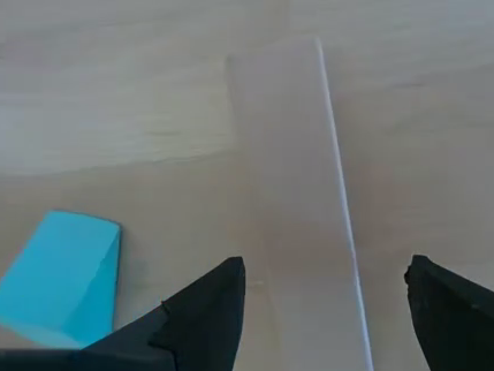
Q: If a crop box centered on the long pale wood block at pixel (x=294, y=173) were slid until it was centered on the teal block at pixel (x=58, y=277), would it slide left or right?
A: left
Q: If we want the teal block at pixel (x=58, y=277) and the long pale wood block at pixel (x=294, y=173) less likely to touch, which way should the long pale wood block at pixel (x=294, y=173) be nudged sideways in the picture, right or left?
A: right
